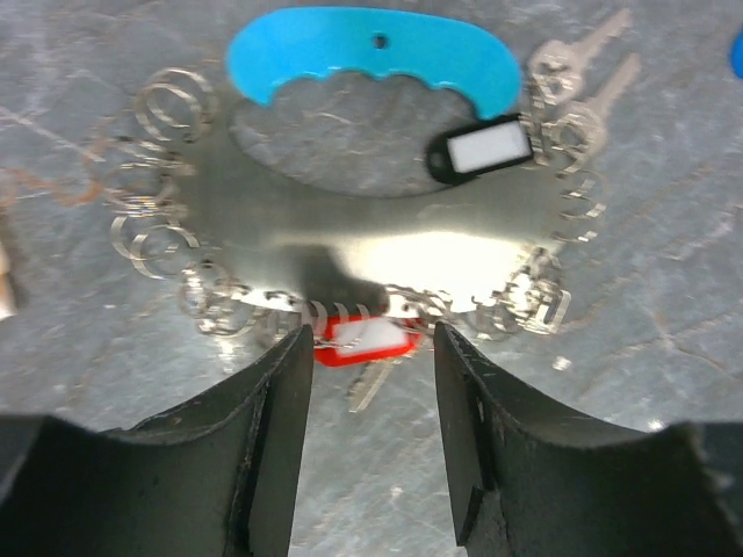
Looking at this image, is the black tag at pixel x=478, y=150 placed to the right or the left of the red-tagged key at pixel x=366, y=340?

right

Direction in the image for moving the black tag at pixel x=478, y=150 to the cyan clasp at pixel x=372, y=52? Answer up or down.

up

Work out the camera-relative left/right, up/down and forward/back move that takes the red-tagged key at pixel x=366, y=340 to the spot where the cyan clasp at pixel x=372, y=52 is.

0.3cm right, 11.6cm up, 1.7cm back

